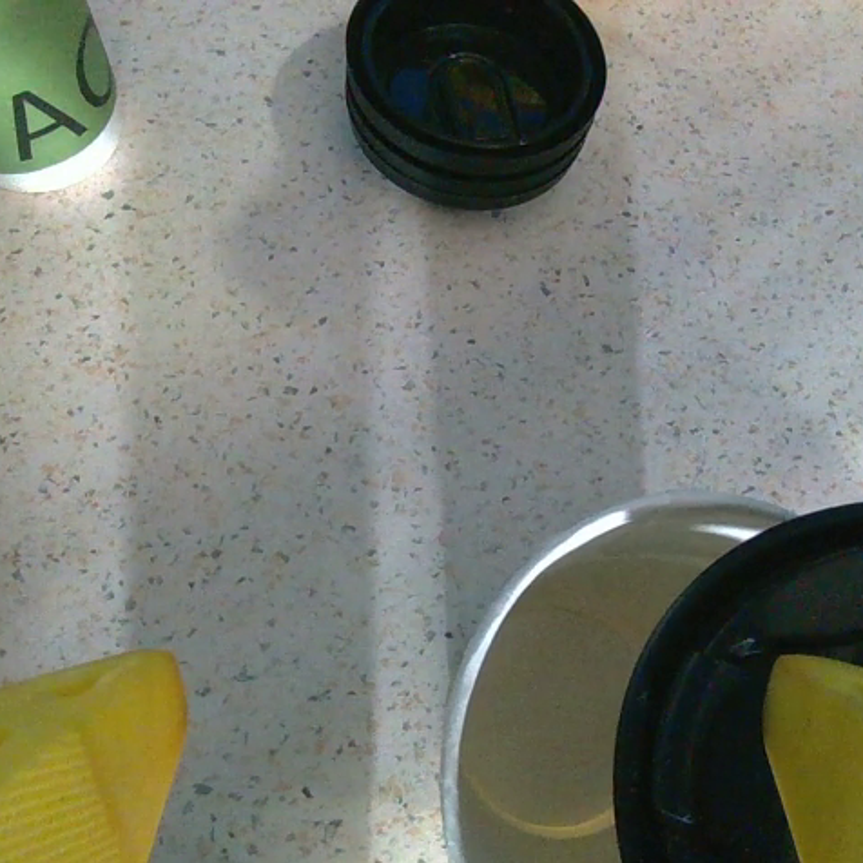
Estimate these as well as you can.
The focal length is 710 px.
### If a robot told to pick up whichever of the black lid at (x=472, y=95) or the cup is on the left grabbed the wrong one, which did it grab?
the black lid

### Which way, left or right, is the wrong direction to pan the camera to centre the cup?
right

